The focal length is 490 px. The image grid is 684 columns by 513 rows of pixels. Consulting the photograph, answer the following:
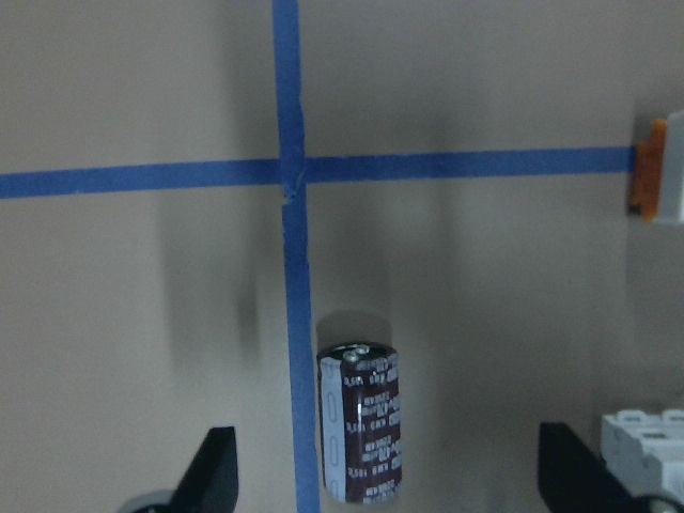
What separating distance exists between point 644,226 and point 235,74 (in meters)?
0.17

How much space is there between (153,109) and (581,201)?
0.564 ft

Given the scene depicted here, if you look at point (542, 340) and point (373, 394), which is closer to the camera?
point (373, 394)

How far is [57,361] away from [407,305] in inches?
5.80

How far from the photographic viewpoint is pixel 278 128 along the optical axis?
0.19 m

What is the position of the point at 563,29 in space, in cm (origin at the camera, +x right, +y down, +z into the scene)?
(8.2, -8.6, 18.7)

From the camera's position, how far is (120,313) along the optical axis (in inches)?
7.98

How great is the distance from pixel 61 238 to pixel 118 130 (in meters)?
0.05

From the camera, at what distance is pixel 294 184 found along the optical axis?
195 millimetres

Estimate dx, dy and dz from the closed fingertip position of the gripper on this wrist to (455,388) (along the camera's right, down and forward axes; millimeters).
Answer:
(33, -4, 42)

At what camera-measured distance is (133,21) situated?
19.1 centimetres

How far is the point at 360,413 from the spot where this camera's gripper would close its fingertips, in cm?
2.0

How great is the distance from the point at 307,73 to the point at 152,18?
63 millimetres

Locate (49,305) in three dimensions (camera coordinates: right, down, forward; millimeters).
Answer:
(-122, 20, 203)

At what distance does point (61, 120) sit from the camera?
19.5cm

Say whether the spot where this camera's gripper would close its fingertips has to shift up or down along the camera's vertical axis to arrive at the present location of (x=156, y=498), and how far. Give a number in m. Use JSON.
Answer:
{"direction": "down", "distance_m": 0.045}

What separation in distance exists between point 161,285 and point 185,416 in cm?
5.6

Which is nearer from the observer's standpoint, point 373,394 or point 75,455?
point 373,394

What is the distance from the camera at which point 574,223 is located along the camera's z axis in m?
0.19

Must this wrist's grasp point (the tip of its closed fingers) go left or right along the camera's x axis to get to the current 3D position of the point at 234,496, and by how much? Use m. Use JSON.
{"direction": "left", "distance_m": 0.044}

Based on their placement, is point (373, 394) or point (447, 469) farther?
point (447, 469)

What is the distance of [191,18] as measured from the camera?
0.624 ft

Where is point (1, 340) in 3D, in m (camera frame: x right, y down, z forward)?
(-0.144, 0.035, 0.205)

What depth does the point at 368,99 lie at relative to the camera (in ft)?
0.63

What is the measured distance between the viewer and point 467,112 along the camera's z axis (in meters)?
0.19
